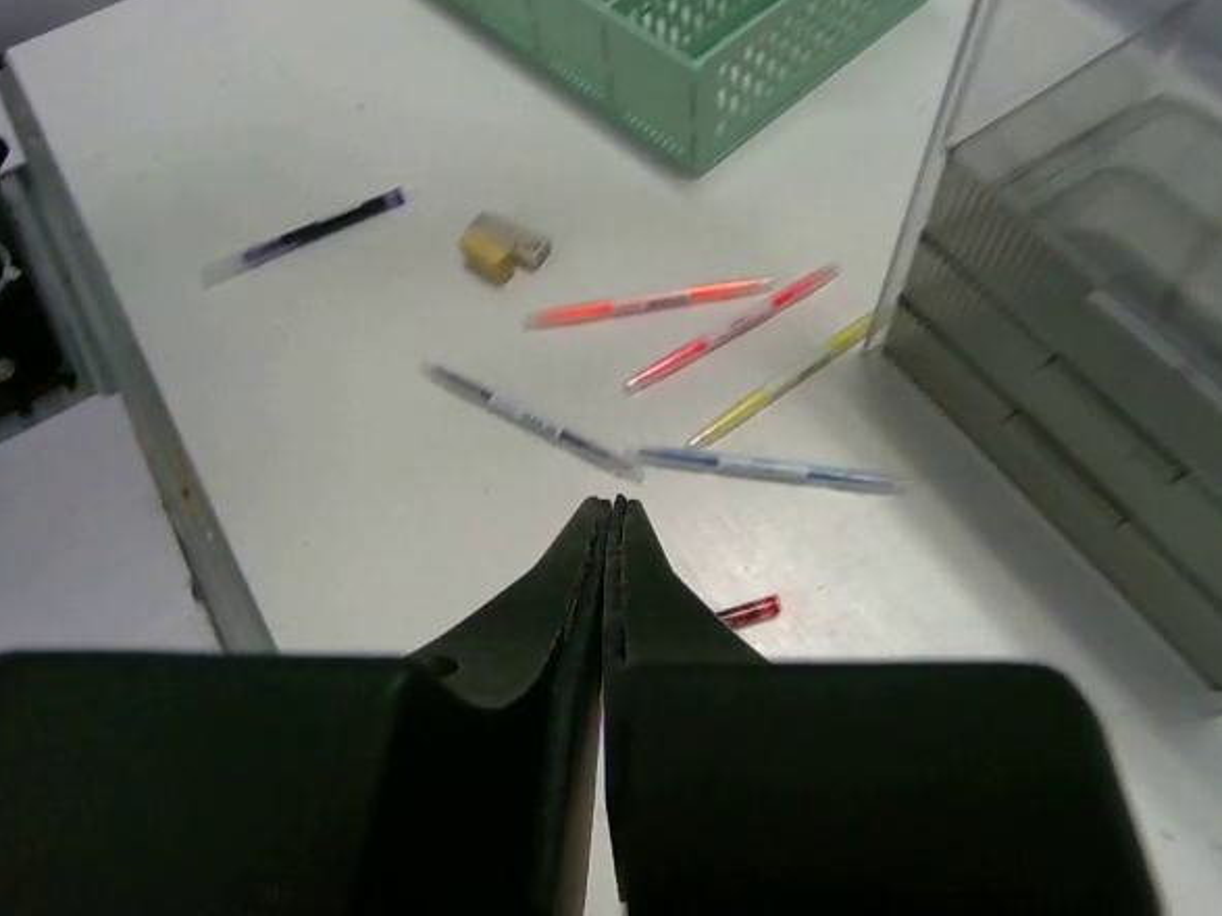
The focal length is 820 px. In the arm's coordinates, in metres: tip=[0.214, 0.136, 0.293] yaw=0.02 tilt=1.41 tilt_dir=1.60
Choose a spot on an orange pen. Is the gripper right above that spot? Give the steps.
Orange pen: pixel (746, 286)
Spot straight below the gripper: (650, 750)
Offset right in the picture ≈ 0.056 m
Offset up in the picture ≈ 0.269 m
Picture right, in the arm's axes = (cos(yaw), sin(yaw)) = (cos(0.02), sin(0.02)) = (1.000, 0.020)
Picture up, in the arm's axes = (-sin(yaw), cos(yaw)) = (-0.020, 1.000)
Move = offset right × picture right + offset up × picture up = 0.056 × (1.000, 0.020) + 0.269 × (-0.020, 1.000) = (0.051, 0.270) m
Goal = tip + move = (0.214, 0.136) + (0.051, 0.270) = (0.265, 0.406) m
Distance to move = √(0.051² + 0.270²) = 0.275 m
Lined up (within 0.02 m)? 0.275 ≥ 0.02, so no
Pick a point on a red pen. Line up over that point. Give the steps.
Red pen: pixel (810, 282)
Spot straight below the gripper: (650, 750)
Offset right in the picture ≈ 0.096 m
Offset up in the picture ≈ 0.270 m
Picture right, in the arm's axes = (cos(yaw), sin(yaw)) = (cos(0.02), sin(0.02)) = (1.000, 0.020)
Picture up, in the arm's axes = (-sin(yaw), cos(yaw)) = (-0.020, 1.000)
Move = offset right × picture right + offset up × picture up = 0.096 × (1.000, 0.020) + 0.270 × (-0.020, 1.000) = (0.091, 0.272) m
Goal = tip + move = (0.214, 0.136) + (0.091, 0.272) = (0.305, 0.408) m
Distance to move = √(0.091² + 0.272²) = 0.287 m
Lined up already (within 0.02 m)? 0.287 ≥ 0.02, so no
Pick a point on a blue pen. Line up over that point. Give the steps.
Blue pen: pixel (685, 459)
Spot straight below the gripper: (650, 750)
Offset right in the picture ≈ 0.018 m
Offset up in the picture ≈ 0.152 m
Picture right, in the arm's axes = (cos(yaw), sin(yaw)) = (cos(0.02), sin(0.02)) = (1.000, 0.020)
Picture up, in the arm's axes = (-sin(yaw), cos(yaw)) = (-0.020, 1.000)
Move = offset right × picture right + offset up × picture up = 0.018 × (1.000, 0.020) + 0.152 × (-0.020, 1.000) = (0.015, 0.152) m
Goal = tip + move = (0.214, 0.136) + (0.015, 0.152) = (0.229, 0.288) m
Distance to move = √(0.015² + 0.152²) = 0.153 m
Lined up already (within 0.02 m)? 0.153 ≥ 0.02, so no
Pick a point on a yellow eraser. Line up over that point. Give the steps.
Yellow eraser: pixel (488, 255)
Spot straight below the gripper: (650, 750)
Offset right in the picture ≈ -0.103 m
Offset up in the picture ≈ 0.287 m
Picture right, in the arm's axes = (cos(yaw), sin(yaw)) = (cos(0.02), sin(0.02)) = (1.000, 0.020)
Picture up, in the arm's axes = (-sin(yaw), cos(yaw)) = (-0.020, 1.000)
Move = offset right × picture right + offset up × picture up = -0.103 × (1.000, 0.020) + 0.287 × (-0.020, 1.000) = (-0.109, 0.285) m
Goal = tip + move = (0.214, 0.136) + (-0.109, 0.285) = (0.105, 0.421) m
Distance to move = √((-0.109)² + 0.285²) = 0.305 m
Lined up already (within 0.02 m)? 0.305 ≥ 0.02, so no
